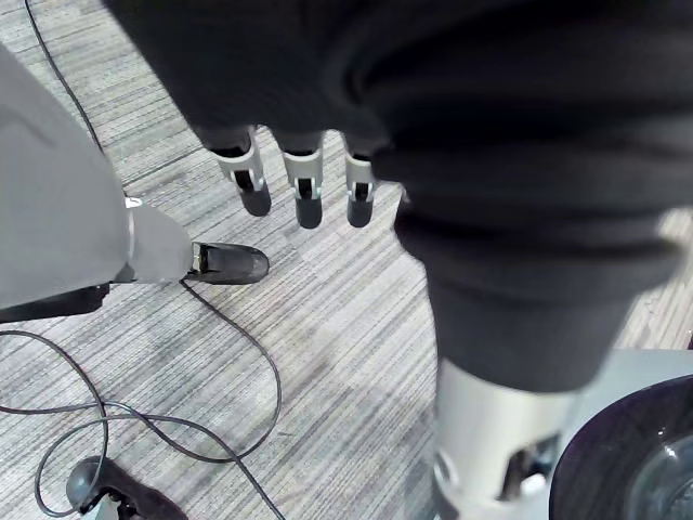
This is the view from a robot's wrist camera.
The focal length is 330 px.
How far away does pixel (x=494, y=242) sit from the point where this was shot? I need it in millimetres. 47 mm
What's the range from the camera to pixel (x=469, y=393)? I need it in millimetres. 63 mm
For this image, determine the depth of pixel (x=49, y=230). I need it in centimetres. 12.1 cm
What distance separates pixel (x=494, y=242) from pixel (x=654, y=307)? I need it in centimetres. 133.2 cm
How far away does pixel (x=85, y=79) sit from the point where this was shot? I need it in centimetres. 50.0 cm
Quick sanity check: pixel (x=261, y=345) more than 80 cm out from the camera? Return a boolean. False
